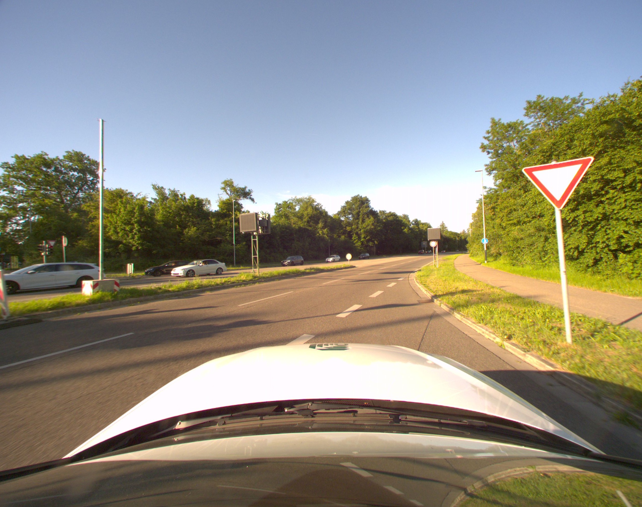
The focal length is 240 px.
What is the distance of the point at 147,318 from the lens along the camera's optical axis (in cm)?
602

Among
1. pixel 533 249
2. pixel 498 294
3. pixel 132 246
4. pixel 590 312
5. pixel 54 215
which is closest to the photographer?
pixel 590 312

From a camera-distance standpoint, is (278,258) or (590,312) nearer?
(590,312)

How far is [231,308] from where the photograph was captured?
6.90m

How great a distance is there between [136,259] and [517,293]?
37003mm

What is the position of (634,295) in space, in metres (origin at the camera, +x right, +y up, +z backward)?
(8.65, -1.20, -6.73)

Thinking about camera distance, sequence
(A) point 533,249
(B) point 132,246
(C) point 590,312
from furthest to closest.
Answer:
(B) point 132,246 → (A) point 533,249 → (C) point 590,312

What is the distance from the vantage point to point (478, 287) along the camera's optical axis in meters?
9.38

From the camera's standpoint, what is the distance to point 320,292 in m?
9.58

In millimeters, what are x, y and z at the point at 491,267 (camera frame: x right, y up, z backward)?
(13658, -1231, -19812)

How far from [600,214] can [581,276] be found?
2.57m

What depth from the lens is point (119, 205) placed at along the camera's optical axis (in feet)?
95.5

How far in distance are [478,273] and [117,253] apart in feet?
132

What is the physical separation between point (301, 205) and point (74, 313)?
57.7 meters

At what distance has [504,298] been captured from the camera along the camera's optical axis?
705 cm

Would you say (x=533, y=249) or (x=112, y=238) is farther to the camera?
(x=112, y=238)

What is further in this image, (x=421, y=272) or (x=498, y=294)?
(x=421, y=272)

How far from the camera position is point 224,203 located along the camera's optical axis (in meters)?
44.7

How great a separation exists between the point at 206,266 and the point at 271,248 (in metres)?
29.7

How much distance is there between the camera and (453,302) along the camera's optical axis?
22.3ft

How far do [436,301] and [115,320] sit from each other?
8.78 metres

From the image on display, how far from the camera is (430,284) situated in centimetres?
1074

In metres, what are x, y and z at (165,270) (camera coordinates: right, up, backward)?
(-14.94, -1.72, -22.37)
